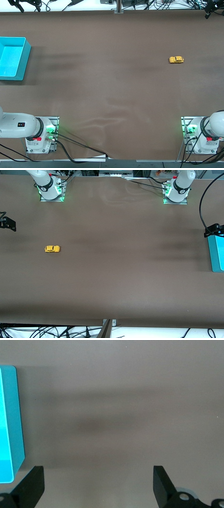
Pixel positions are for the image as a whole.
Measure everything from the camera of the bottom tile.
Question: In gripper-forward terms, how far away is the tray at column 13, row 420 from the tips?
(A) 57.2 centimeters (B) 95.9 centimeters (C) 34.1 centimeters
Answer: C

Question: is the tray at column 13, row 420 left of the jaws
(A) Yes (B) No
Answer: A

